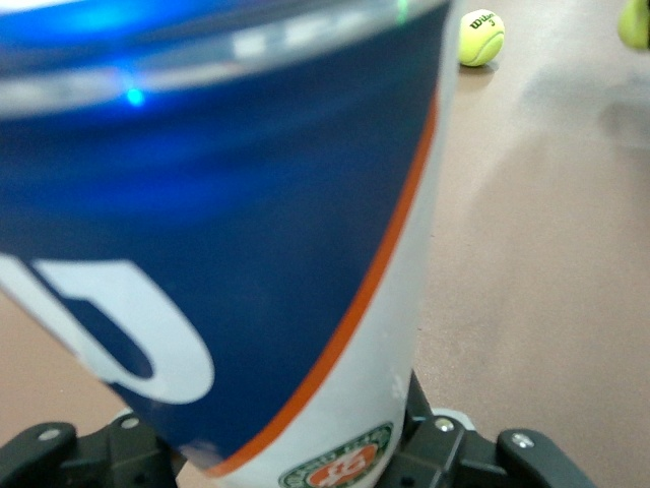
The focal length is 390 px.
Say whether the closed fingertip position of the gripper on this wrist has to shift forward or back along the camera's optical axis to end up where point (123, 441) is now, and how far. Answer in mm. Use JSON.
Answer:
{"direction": "back", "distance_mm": 61}

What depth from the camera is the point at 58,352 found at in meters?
0.250

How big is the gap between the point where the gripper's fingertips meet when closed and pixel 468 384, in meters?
0.103

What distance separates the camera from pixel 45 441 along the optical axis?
100mm

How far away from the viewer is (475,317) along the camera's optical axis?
24.9cm

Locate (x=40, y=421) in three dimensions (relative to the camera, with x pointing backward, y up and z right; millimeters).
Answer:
(-217, -96, -160)

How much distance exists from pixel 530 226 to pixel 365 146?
28.5 cm

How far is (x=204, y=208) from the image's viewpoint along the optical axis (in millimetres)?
61

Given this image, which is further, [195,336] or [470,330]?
[470,330]

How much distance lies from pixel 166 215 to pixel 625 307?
0.286m

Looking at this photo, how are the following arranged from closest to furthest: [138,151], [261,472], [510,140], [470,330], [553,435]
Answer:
[138,151], [261,472], [553,435], [470,330], [510,140]

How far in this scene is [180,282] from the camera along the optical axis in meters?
0.061

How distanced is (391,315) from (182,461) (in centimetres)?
7.9

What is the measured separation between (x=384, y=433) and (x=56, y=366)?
23.8cm

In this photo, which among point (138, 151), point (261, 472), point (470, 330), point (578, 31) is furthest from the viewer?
point (578, 31)

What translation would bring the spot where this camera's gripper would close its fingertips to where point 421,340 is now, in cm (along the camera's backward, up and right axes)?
(-7.6, 0.6, 6.8)

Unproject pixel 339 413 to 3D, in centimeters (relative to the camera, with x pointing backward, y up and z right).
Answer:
(-8.0, -3.4, 0.2)

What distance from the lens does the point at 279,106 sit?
61mm

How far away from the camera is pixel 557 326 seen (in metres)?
0.240

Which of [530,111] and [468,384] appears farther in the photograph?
[530,111]

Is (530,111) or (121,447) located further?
(530,111)

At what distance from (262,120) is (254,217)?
1.5cm

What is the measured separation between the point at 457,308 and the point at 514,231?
94 mm

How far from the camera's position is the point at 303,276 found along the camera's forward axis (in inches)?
2.62

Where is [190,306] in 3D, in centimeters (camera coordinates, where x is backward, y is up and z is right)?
(-6.3, -0.9, -2.2)

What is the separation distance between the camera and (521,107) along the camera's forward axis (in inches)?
17.84

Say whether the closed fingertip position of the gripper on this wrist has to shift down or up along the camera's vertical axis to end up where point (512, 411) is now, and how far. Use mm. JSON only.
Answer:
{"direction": "down", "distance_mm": 23}
